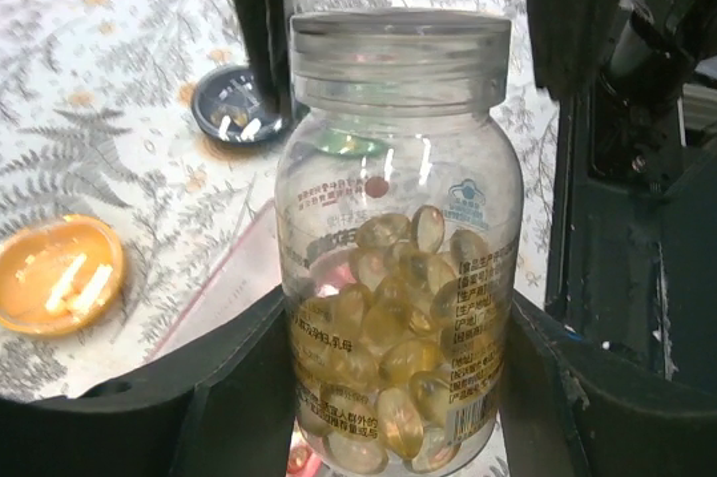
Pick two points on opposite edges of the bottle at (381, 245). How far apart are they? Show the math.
Physical span ~ 4.7 cm
Edges: (280, 245), (516, 245)
Span in the image = 516 - 280 = 236 px
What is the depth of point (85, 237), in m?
0.312
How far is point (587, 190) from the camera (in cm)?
37.6
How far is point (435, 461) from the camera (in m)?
0.110
